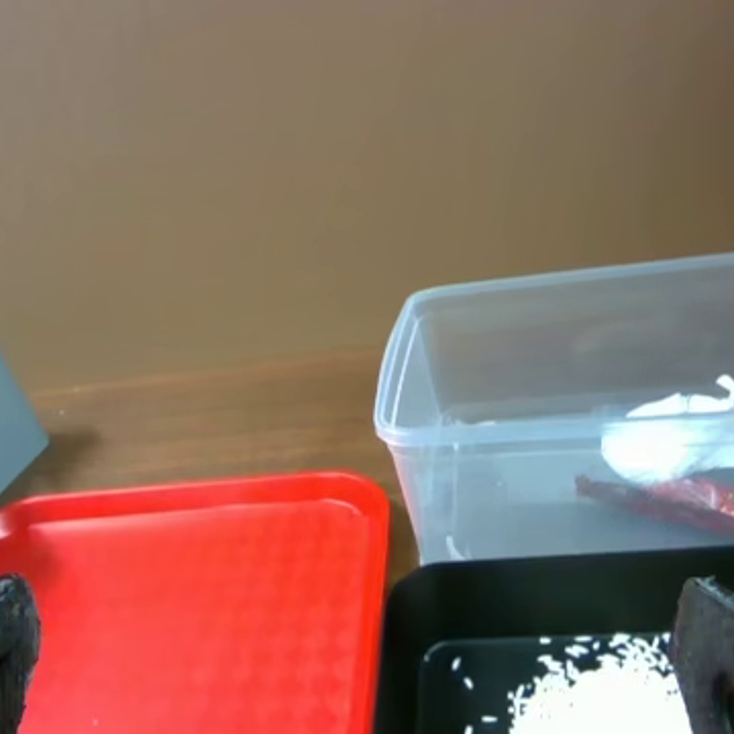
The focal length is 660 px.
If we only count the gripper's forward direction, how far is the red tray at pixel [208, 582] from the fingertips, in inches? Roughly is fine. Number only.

9

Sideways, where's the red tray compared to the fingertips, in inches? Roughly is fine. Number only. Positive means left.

3

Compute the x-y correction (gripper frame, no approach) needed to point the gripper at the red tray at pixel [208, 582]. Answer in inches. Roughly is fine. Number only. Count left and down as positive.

(3, 8)

